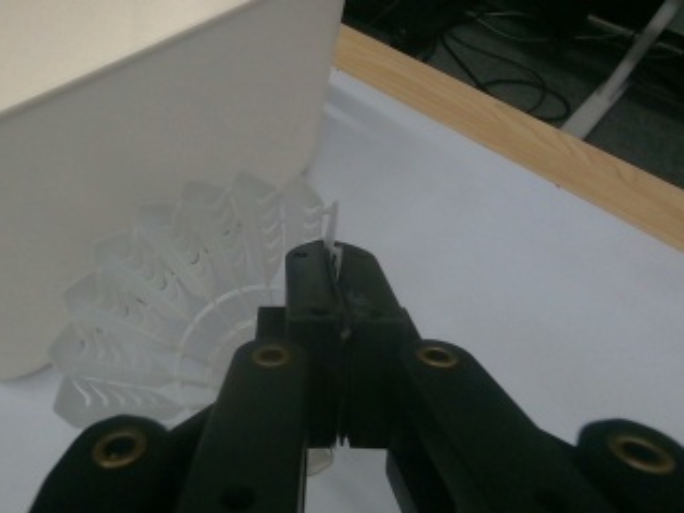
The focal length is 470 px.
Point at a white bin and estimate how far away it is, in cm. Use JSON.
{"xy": [28, 114], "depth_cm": 13.3}
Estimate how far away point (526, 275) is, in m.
0.287
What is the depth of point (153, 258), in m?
0.164
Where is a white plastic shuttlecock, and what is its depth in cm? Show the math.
Location: (179, 286)
Edges: (81, 425), (259, 178)
Apparent size = sqrt((259 - 81)^2 + (425 - 178)^2) = 304 px
Real size: about 9.7 cm
Distance from the camera = focal length * real size / apparent size = 470 * 9.7 / 304 = 15.0 cm
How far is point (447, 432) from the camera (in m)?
0.057
